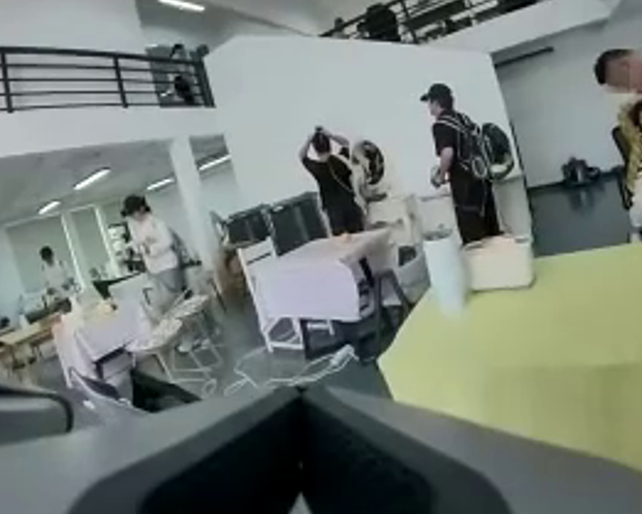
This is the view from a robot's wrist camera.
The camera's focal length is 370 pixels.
What depth would a depth sensor at the camera report for the table @ 633,343?
Answer: In this image, the depth of the table @ 633,343 is roughly 0.64 meters.
Distance of the surface at 286,134 from the lens?
Answer: The distance from the camera to the surface at 286,134 is 5.00 meters.
Depth check: which is nearer the camera, the surface at 43,151 or the surface at 289,151?
Answer: Weighing the surface at 43,151 against the surface at 289,151 for camera distance, the nearer is the surface at 43,151.
Please determine how far apart the table @ 633,343 and the surface at 289,151 are.
Answer: The direct distance between the table @ 633,343 and the surface at 289,151 works out to 4.87 meters.
Tell me if the surface at 628,25 is farther away than the surface at 633,259.
Answer: yes
